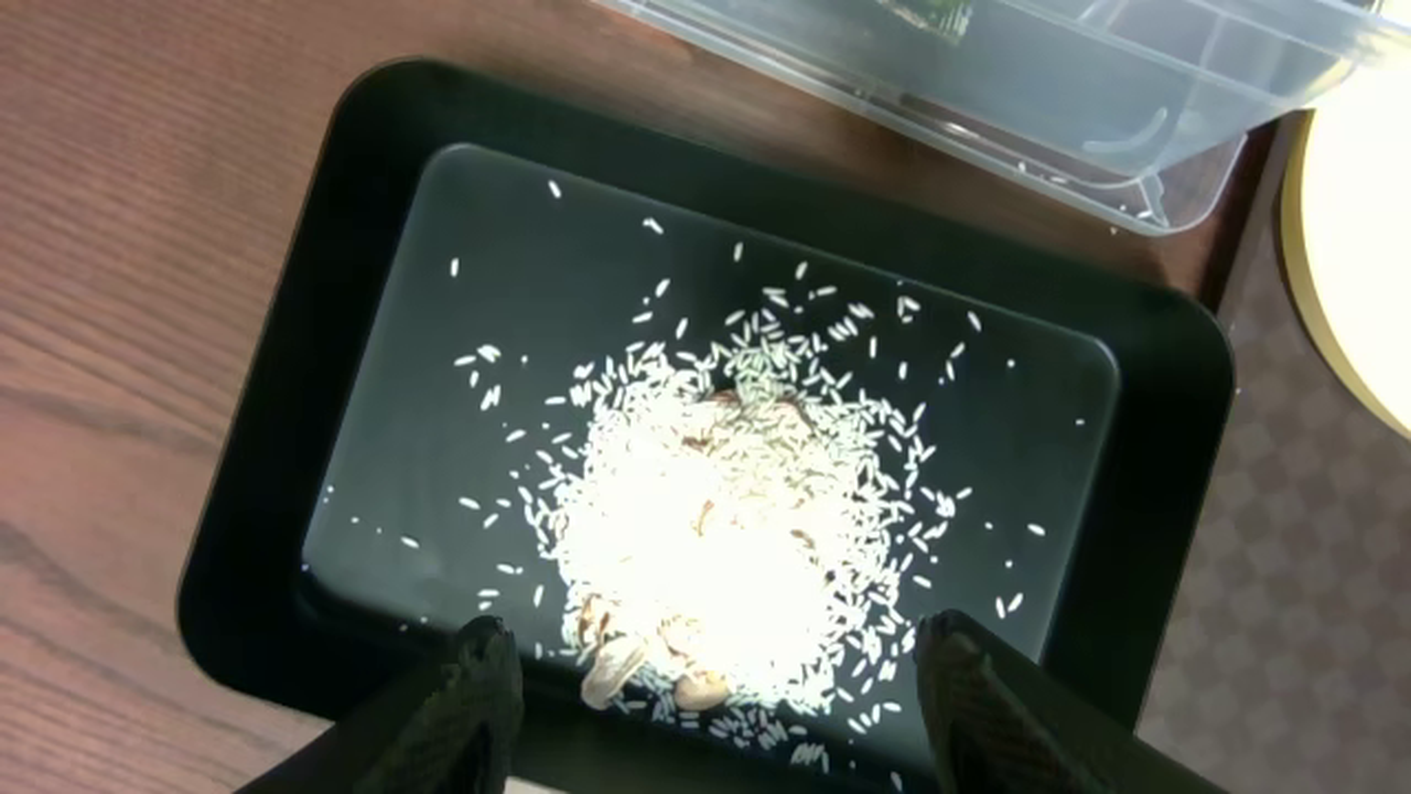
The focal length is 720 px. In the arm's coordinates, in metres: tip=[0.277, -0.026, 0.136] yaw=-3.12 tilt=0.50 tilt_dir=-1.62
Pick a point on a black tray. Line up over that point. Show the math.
Black tray: at (1074, 415)
Spot straight below the gripper: (689, 521)
Offset right in the image ≈ 0.129 m
Offset up in the image ≈ 0.036 m
Image right, in the arm's axes = (cos(yaw), sin(yaw)) = (cos(-3.12), sin(-3.12)) = (-1.000, -0.022)
Image up, in the arm's axes = (-sin(yaw), cos(yaw)) = (0.022, -1.000)
Move = offset right × image right + offset up × image up = 0.129 × (-1.000, -0.022) + 0.036 × (0.022, -1.000) = (-0.128, -0.039) m
Target = tip + move = (0.277, -0.026) + (-0.128, -0.039) = (0.149, -0.065) m
Distance to move = √((-0.128)² + (-0.039)²) = 0.134 m
Lined up already (within 0.02 m)? 0.134 ≥ 0.02, so no
